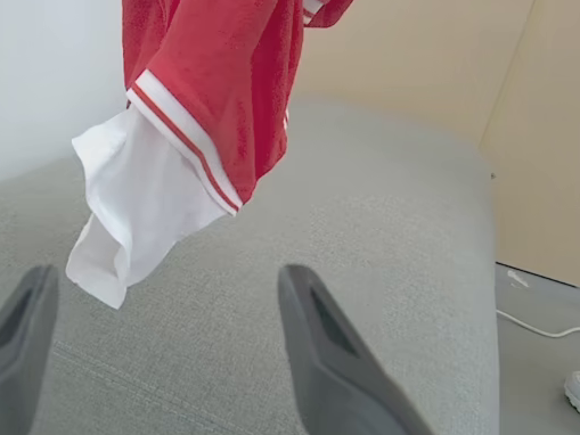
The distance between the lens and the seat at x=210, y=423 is fourteen inches.
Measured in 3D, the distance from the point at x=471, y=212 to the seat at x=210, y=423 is twenty-four inches.
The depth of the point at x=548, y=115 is sixty-one inches.
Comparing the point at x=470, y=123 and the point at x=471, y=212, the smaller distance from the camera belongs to the point at x=471, y=212.
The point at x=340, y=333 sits four inches from the camera.
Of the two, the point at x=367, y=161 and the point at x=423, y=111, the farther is the point at x=423, y=111.
